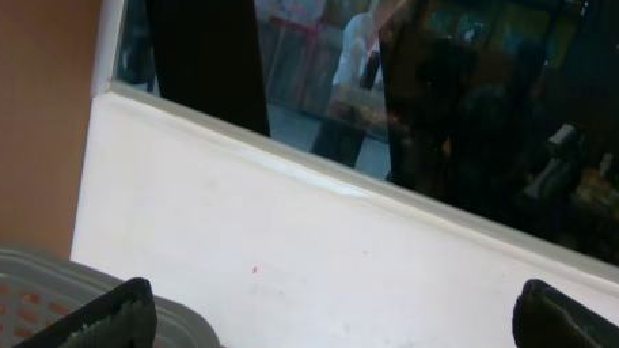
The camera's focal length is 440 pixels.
1. Camera distance of point column 88, row 286?
46.5 centimeters.
2. What's the straight distance from point column 410, row 21 over to point column 88, row 286?
50.9 centimeters.
3. Distance of point column 98, row 139 relative to point column 31, row 239?
18.6 centimeters.
4. What's the z-distance of point column 612, row 328 from the camera?
7.0 centimeters.
5. Please report the distance between the lens and point column 31, row 239.
72.0 centimeters.
